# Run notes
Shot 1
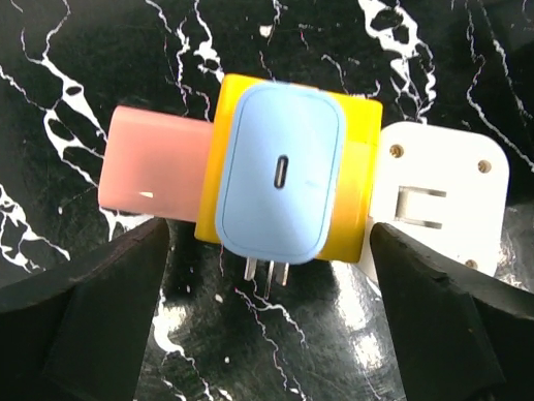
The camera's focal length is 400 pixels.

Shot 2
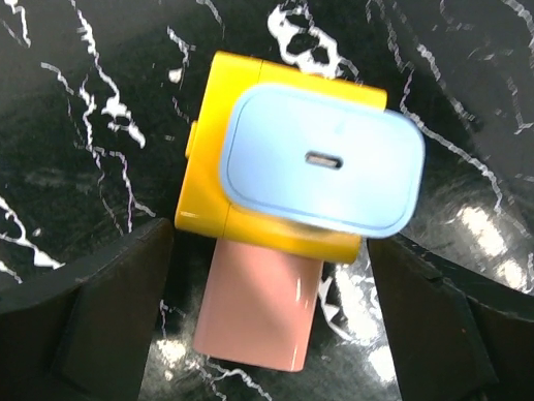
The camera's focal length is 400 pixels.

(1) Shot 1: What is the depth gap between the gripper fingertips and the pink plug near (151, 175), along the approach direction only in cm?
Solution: 2.3cm.
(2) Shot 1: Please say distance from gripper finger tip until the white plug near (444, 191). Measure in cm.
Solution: 7.0cm.
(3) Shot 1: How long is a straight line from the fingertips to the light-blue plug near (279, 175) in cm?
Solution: 5.8cm.
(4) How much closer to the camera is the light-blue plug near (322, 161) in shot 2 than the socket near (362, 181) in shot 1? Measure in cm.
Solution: 5.6cm.
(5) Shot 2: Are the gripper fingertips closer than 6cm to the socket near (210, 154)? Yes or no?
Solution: Yes.
